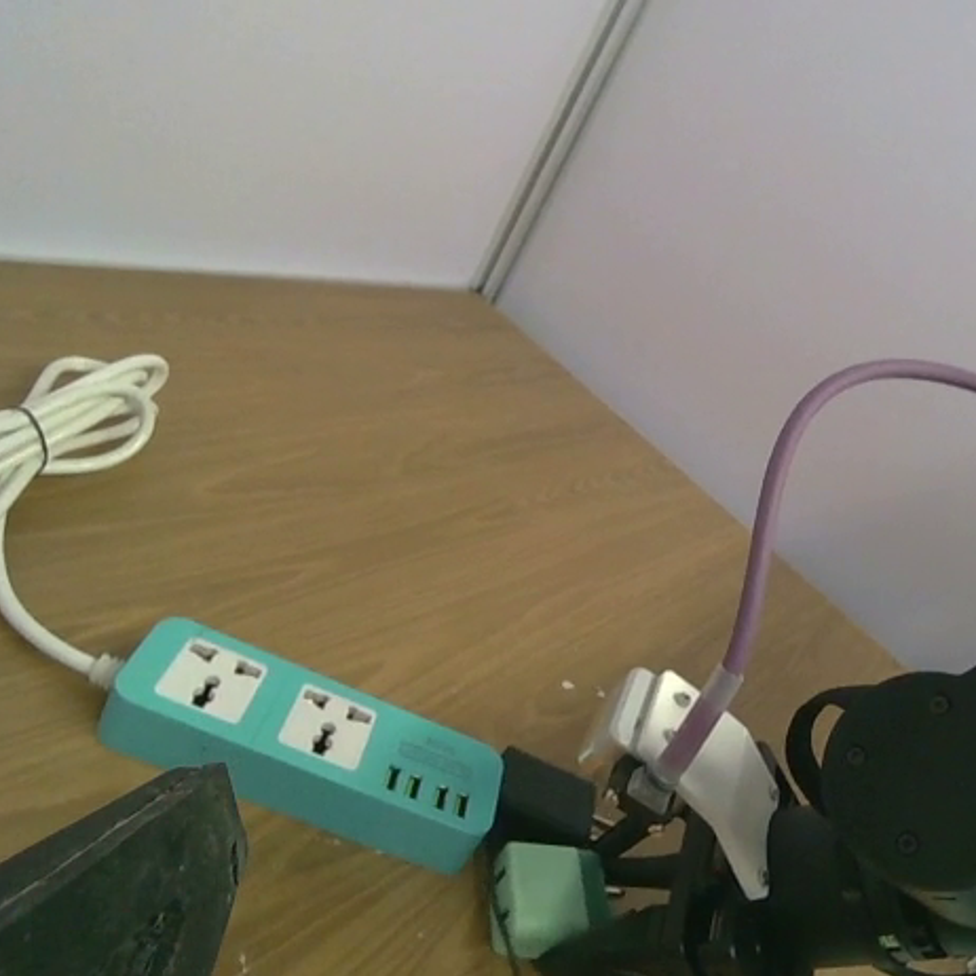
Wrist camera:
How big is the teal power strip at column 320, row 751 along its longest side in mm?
157 mm
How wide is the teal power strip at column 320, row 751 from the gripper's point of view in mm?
54 mm
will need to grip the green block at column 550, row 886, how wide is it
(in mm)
48 mm
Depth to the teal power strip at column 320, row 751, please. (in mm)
333 mm
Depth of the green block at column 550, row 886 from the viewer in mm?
344 mm
